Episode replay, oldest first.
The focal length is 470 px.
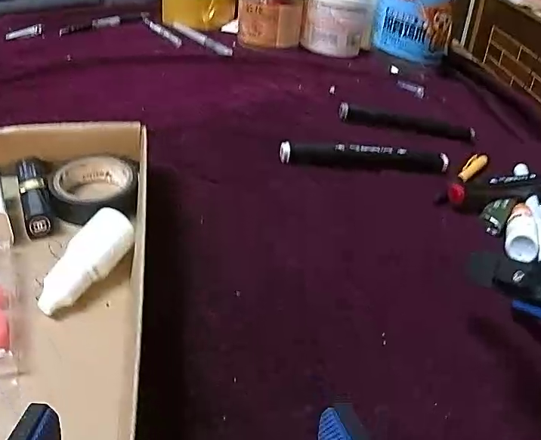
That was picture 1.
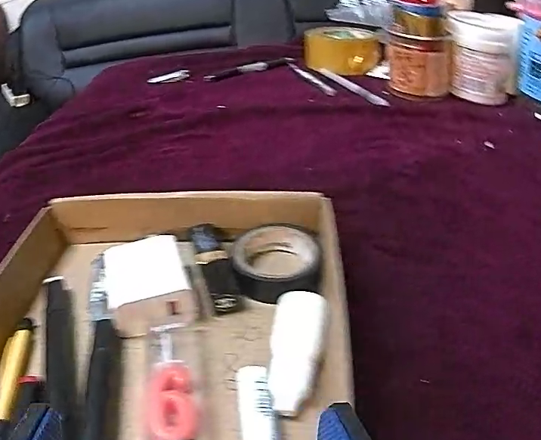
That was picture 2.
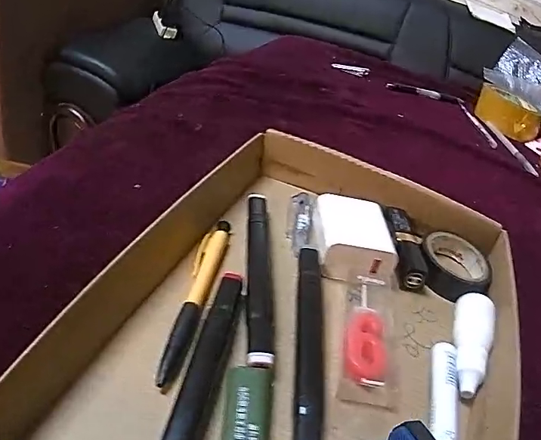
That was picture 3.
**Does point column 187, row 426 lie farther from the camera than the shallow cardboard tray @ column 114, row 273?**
no

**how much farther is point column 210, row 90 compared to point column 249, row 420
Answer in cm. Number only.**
31.8

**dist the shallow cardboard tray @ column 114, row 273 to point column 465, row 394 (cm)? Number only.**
19.7

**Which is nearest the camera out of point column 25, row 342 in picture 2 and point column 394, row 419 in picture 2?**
point column 394, row 419 in picture 2

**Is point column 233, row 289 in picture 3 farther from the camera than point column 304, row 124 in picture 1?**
no

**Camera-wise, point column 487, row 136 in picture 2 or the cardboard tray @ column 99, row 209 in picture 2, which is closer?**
cardboard tray @ column 99, row 209 in picture 2

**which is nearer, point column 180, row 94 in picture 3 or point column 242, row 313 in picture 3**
point column 242, row 313 in picture 3

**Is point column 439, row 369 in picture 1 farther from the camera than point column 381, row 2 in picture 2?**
no

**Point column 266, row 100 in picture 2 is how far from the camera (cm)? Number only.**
55.1

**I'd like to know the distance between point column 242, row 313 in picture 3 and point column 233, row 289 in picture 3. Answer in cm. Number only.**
1.4

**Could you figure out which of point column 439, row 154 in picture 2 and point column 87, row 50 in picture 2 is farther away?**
point column 87, row 50 in picture 2

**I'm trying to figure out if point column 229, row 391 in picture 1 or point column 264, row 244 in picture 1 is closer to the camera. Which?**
point column 229, row 391 in picture 1

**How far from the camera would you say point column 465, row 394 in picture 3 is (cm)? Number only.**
22.7

